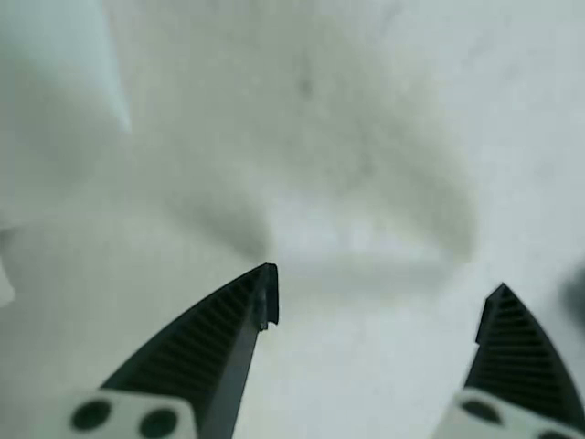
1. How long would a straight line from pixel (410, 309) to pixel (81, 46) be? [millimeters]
About 121mm.
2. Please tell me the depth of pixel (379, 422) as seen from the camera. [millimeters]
About 156mm.
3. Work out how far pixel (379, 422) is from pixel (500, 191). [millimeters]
About 97mm.
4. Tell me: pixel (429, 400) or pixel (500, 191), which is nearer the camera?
Pixel (500, 191).
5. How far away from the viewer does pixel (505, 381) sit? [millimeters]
About 84mm.
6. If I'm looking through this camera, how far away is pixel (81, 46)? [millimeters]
About 105mm.
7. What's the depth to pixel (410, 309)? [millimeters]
About 135mm.
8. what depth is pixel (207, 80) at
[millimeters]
About 108mm.
